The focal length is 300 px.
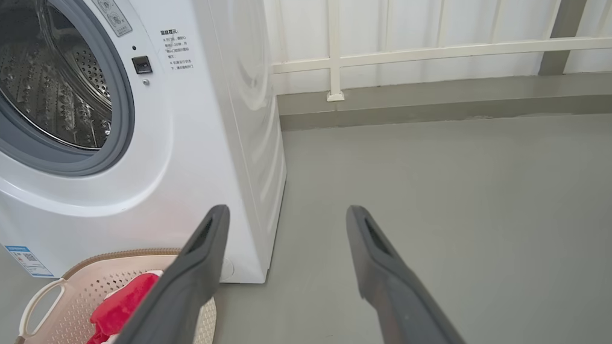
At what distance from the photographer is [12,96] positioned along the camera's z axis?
1.653ft

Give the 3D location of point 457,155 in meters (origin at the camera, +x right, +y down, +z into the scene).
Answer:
(0.462, -0.050, 0.943)

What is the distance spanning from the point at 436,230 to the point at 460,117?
609 mm

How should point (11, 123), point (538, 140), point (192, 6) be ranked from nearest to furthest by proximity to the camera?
point (192, 6) < point (11, 123) < point (538, 140)

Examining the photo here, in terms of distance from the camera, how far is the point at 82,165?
47.4cm

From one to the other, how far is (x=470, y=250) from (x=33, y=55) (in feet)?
3.482

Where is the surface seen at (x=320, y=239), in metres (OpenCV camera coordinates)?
(0.033, 0.161, 0.714)

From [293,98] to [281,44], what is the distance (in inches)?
9.23

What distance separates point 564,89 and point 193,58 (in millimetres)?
1326

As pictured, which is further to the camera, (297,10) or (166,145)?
(297,10)

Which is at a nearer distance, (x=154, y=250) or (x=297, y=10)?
(x=154, y=250)

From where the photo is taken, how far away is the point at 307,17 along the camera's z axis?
1.106 meters

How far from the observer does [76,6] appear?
333 mm

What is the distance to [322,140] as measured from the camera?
3.605 feet

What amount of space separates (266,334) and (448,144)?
797mm

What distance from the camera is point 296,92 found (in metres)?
1.313

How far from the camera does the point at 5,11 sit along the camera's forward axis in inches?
20.31

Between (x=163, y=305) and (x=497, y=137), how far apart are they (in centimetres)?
114.5

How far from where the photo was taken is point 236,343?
1.735 feet

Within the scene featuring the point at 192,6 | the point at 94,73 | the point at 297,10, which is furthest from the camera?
the point at 297,10

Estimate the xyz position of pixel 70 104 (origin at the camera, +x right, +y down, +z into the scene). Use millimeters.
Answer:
(-579, -166, 663)

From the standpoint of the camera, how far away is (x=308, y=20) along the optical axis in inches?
43.74

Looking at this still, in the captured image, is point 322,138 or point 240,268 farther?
point 322,138
